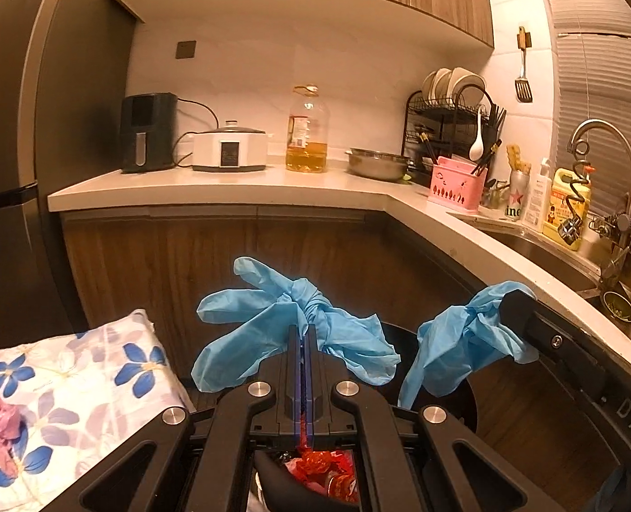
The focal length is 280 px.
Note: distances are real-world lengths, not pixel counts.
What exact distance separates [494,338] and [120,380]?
1.270ft

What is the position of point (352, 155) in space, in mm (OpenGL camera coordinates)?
(152, 409, -1071)

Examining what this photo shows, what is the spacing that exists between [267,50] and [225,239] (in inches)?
35.39

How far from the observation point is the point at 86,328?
0.708m

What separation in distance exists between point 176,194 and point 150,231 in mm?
132

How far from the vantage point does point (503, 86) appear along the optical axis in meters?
0.794

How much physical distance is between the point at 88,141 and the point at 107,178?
0.192m

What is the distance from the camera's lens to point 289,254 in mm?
760

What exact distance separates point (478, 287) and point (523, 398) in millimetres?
206

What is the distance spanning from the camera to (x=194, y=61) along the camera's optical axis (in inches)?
35.61

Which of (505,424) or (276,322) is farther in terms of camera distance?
(505,424)

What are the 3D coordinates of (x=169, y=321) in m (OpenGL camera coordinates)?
(-0.454, -0.201, -0.763)

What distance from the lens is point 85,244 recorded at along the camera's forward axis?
1.990 ft

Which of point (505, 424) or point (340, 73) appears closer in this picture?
point (505, 424)

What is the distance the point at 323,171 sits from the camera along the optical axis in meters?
1.040

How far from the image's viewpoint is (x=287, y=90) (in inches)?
41.54

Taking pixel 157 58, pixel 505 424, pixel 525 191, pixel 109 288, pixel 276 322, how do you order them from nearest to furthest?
1. pixel 276 322
2. pixel 505 424
3. pixel 109 288
4. pixel 525 191
5. pixel 157 58

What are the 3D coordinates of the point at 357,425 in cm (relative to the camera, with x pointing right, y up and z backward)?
(1.2, -4.7, -6.6)

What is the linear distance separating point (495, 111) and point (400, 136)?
50.3cm

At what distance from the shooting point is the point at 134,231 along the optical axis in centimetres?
63.6

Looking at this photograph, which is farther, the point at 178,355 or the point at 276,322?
the point at 178,355

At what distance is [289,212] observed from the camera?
2.344 ft

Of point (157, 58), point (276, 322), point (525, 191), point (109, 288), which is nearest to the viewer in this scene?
point (276, 322)
